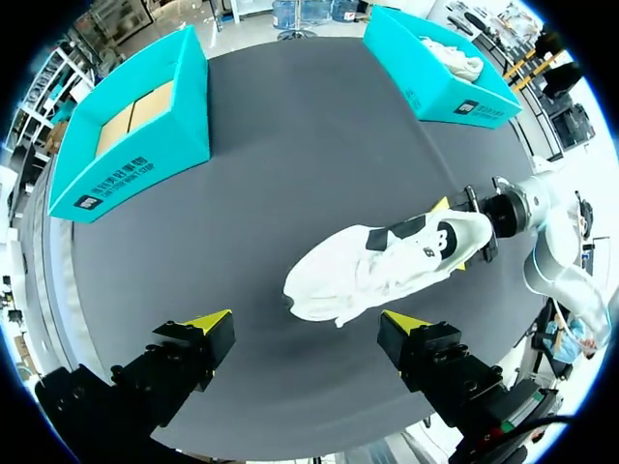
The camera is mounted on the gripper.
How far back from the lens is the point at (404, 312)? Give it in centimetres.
Looks like 29.0 centimetres.
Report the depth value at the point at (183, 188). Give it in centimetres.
Looks like 28.5 centimetres.
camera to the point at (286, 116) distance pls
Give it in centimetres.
Maybe 30.4 centimetres.
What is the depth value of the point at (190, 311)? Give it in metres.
Looks like 0.271 metres.
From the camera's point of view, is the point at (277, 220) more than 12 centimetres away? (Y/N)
Y
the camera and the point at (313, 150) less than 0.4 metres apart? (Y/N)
Y
